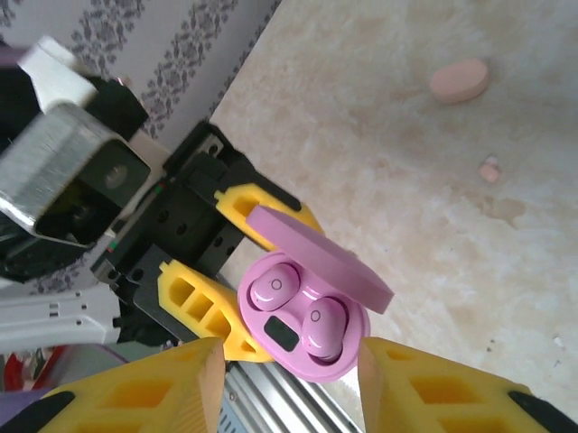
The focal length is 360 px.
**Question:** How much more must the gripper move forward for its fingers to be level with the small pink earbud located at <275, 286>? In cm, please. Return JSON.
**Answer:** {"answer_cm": 4.5}

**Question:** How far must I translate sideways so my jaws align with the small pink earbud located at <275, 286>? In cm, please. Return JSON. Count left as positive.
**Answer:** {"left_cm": 0.6}

